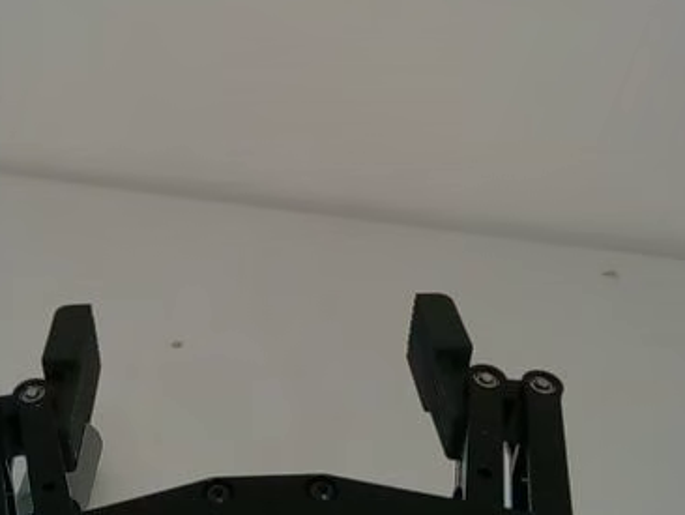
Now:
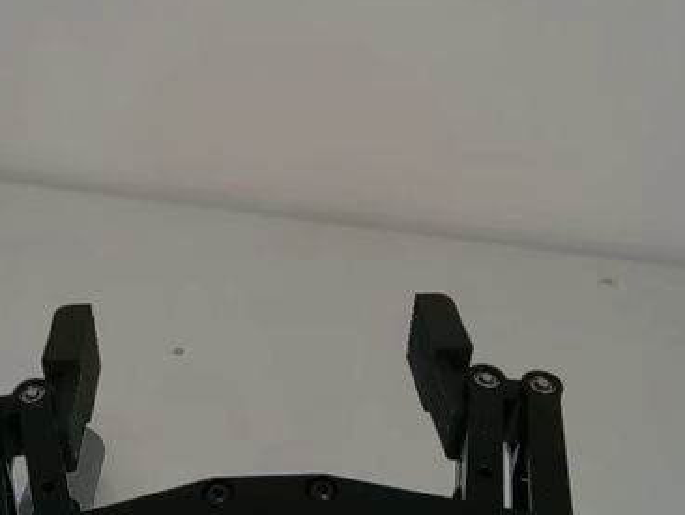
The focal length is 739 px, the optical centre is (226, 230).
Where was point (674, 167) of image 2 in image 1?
[676, 161]
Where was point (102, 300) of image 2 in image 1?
[100, 298]
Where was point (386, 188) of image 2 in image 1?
[386, 181]
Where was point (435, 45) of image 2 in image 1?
[436, 38]
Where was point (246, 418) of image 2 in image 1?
[244, 413]
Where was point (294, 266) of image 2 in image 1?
[293, 260]
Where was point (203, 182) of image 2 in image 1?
[201, 175]
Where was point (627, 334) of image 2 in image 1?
[628, 329]
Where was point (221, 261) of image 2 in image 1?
[220, 255]
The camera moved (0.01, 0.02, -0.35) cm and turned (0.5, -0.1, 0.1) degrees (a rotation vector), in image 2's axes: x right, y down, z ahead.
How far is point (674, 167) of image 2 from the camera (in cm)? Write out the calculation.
Match in image 1: (676, 161)
Lens distortion: small
With the camera's turn undone = (676, 161) rotated by (-0.5, 0.1, -0.1) degrees = (677, 167)
Disparity in x = 677 - 674 = 3 px, too small to triangulate
Depth by eye ≈ 42.6 cm
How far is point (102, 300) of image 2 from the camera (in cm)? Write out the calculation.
Match in image 1: (100, 298)
Lens distortion: small
With the camera's turn undone = (100, 298) rotated by (-0.5, 0.1, -0.1) degrees = (101, 305)
Disparity in y = 305 - 300 = 5 px, too small to triangulate
Depth by eye ≈ 42.3 cm
